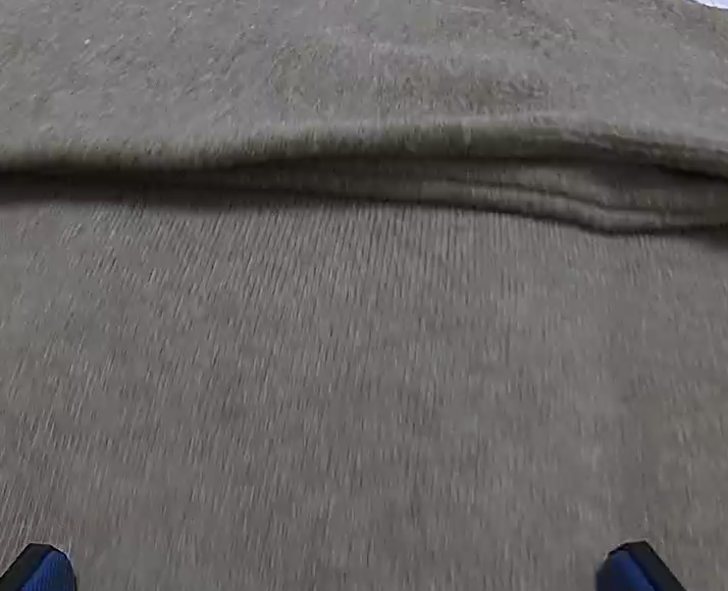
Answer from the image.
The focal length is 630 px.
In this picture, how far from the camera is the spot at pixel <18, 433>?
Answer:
Close to 127mm.
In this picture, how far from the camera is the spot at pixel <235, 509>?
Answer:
Close to 119mm.
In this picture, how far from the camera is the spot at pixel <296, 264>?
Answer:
Close to 160mm.
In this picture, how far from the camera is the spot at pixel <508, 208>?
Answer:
Close to 173mm.
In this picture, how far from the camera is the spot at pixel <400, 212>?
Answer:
Close to 172mm.
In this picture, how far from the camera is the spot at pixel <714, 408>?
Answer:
Close to 137mm.
